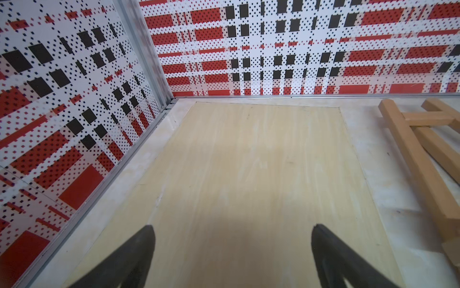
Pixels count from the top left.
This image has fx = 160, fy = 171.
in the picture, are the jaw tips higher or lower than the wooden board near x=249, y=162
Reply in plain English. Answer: The jaw tips are lower in the picture.
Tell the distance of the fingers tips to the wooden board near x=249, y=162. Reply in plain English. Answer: Measured from the fingertips, the wooden board near x=249, y=162 is 15.2 centimeters away.
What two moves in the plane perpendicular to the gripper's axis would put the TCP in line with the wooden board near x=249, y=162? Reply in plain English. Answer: The in-plane displacement from the gripper axis to the wooden board near x=249, y=162 amounts to 2.5 centimeters to the right and 4.7 centimeters down.
